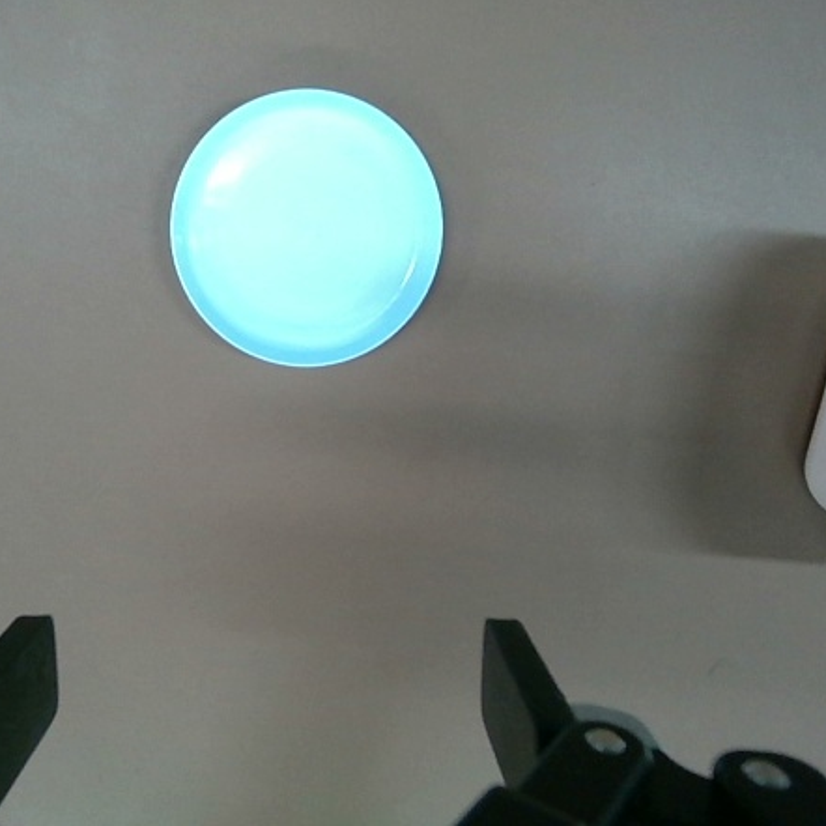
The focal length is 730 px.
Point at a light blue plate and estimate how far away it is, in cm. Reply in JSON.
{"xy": [305, 208], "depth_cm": 50.0}
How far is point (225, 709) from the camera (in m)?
0.601
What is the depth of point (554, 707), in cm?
11.6
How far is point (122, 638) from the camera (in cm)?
58.1
